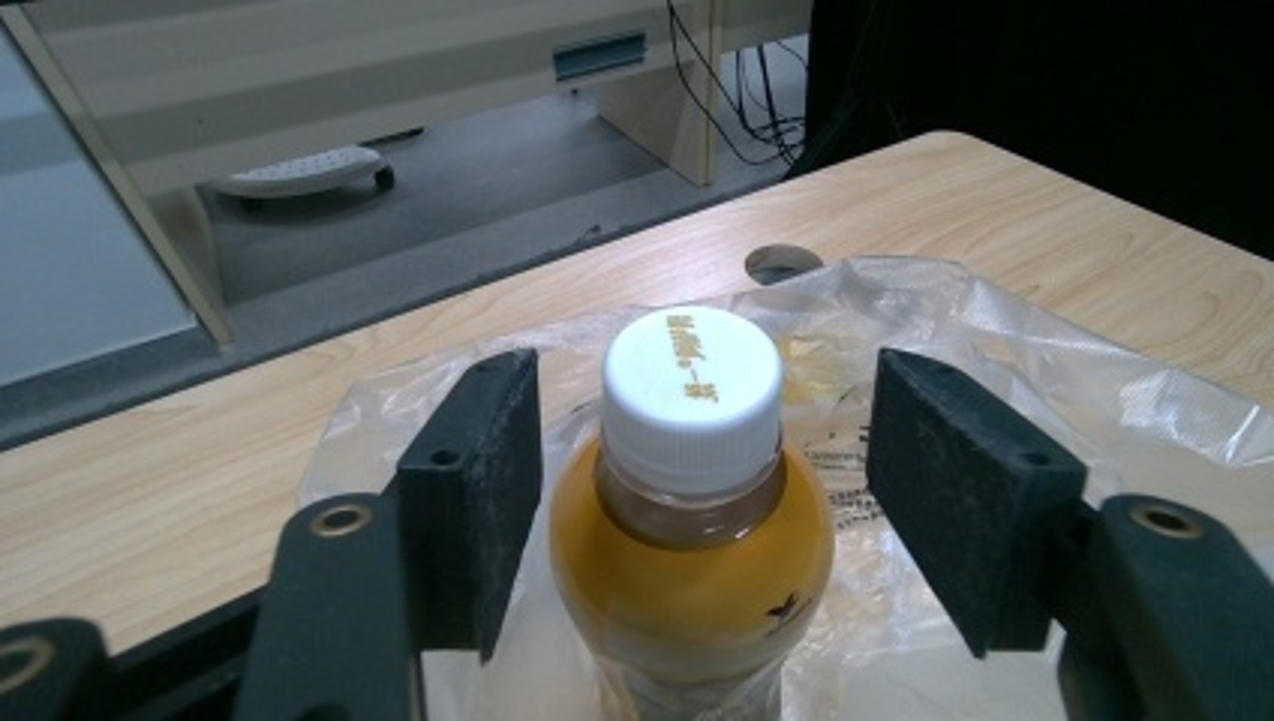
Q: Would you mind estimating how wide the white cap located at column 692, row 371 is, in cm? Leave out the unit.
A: 2.8
